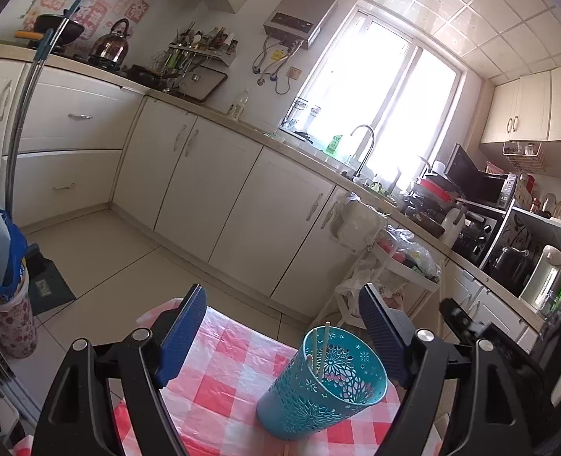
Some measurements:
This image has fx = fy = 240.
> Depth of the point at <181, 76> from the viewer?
approximately 1270 millimeters
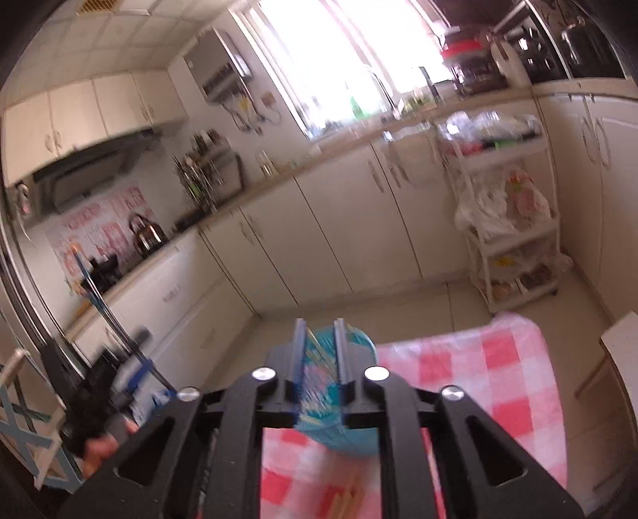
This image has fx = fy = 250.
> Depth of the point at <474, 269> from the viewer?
approximately 861 millimeters
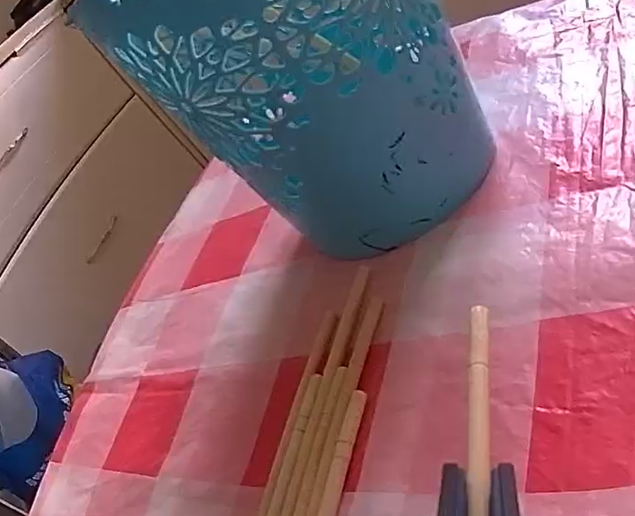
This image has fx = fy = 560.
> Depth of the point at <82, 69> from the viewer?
approximately 1350 millimeters
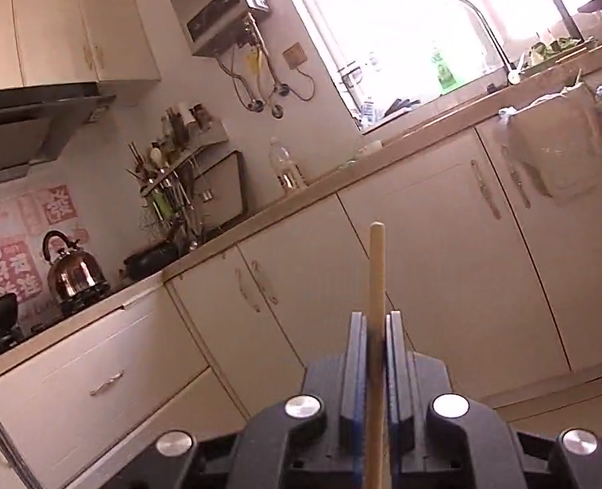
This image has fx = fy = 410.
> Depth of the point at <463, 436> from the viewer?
approximately 69 millimeters
